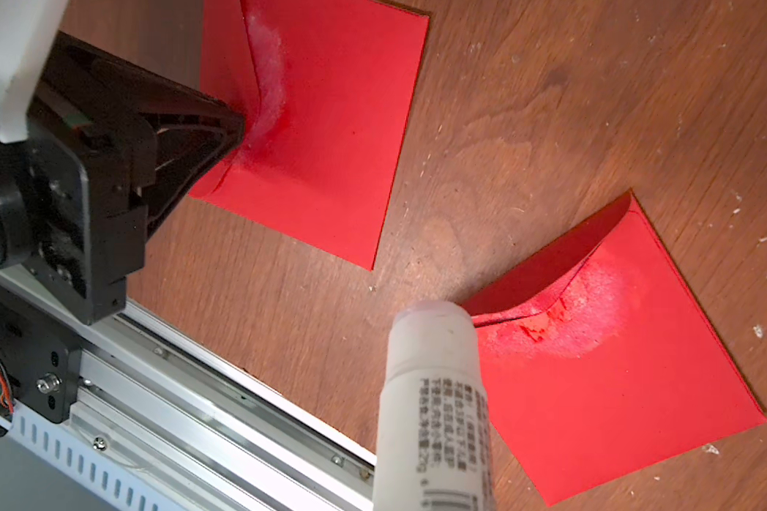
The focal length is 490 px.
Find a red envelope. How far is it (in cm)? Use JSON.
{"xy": [614, 385], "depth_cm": 22.4}
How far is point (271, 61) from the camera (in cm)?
22.6
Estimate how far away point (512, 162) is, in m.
0.209
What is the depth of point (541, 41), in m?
0.193
